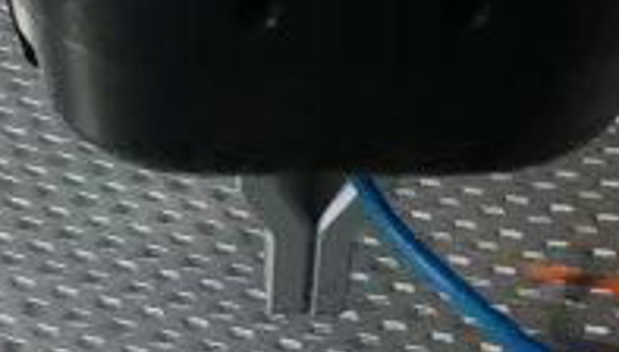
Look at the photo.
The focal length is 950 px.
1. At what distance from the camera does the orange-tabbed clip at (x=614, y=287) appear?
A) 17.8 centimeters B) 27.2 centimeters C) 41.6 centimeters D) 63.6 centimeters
C) 41.6 centimeters
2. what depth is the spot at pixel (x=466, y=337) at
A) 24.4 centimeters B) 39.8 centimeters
B) 39.8 centimeters
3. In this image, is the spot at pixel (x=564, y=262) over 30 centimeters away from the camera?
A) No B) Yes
B) Yes
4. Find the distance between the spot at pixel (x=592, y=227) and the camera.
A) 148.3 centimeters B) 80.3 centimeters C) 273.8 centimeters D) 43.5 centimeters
D) 43.5 centimeters
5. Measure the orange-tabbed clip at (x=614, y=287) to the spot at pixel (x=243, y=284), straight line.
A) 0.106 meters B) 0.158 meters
B) 0.158 meters
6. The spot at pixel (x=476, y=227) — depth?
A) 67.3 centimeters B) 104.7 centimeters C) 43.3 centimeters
C) 43.3 centimeters
